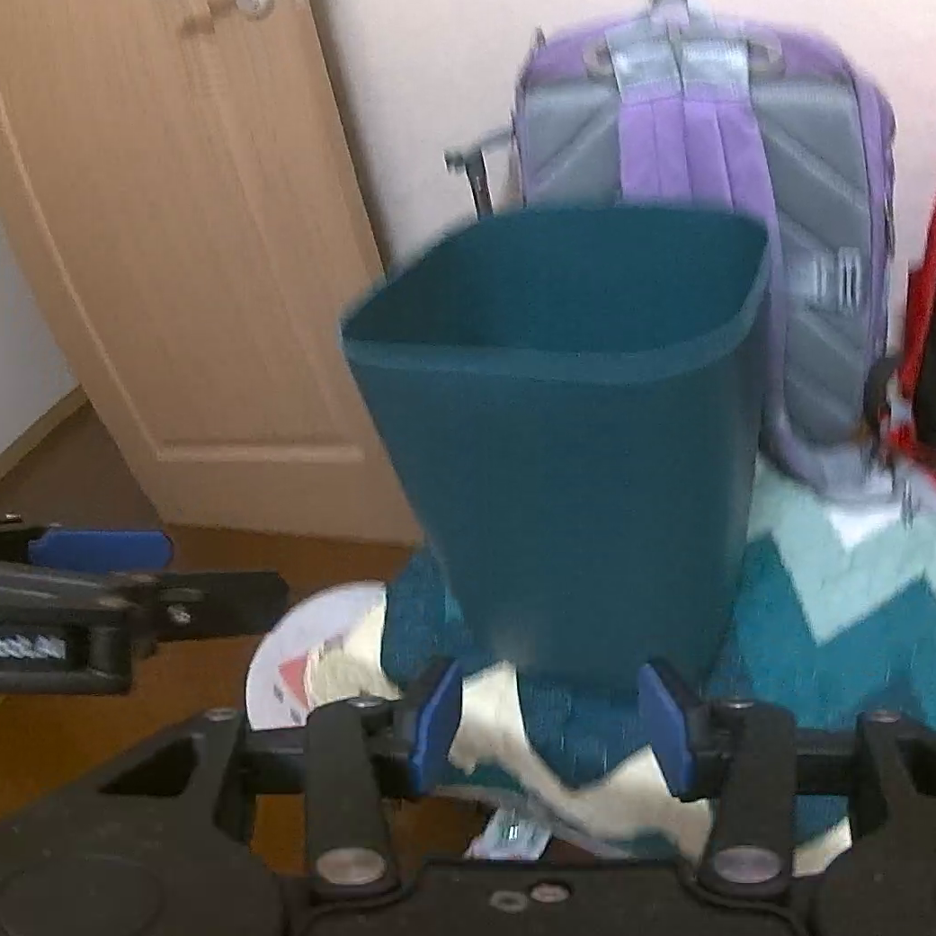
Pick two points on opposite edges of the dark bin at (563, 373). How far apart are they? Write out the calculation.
Actual size ≈ 33.6 cm
Edge pixels: (541, 672), (558, 208)
Size in pixels = sqrt((558 - 541)^2 + (672 - 208)^2) = 464 px
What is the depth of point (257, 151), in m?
0.695
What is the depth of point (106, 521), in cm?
141.7
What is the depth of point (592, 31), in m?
0.414
